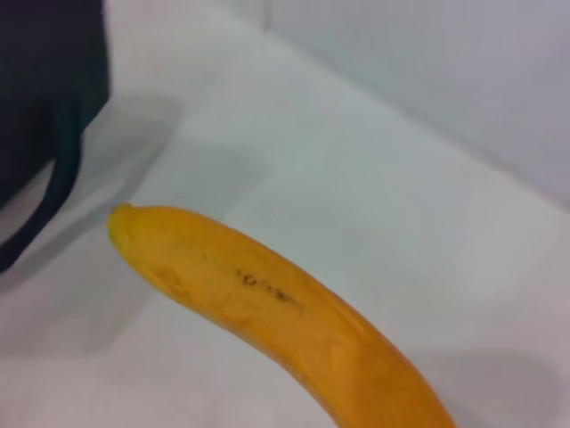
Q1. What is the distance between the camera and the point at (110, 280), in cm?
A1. 33.0

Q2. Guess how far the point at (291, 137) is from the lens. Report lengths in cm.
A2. 39.7

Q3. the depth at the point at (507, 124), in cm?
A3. 36.4

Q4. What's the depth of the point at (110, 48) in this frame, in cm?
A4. 44.3

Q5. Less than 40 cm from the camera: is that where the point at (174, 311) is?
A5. Yes.

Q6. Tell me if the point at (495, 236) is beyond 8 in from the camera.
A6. Yes.

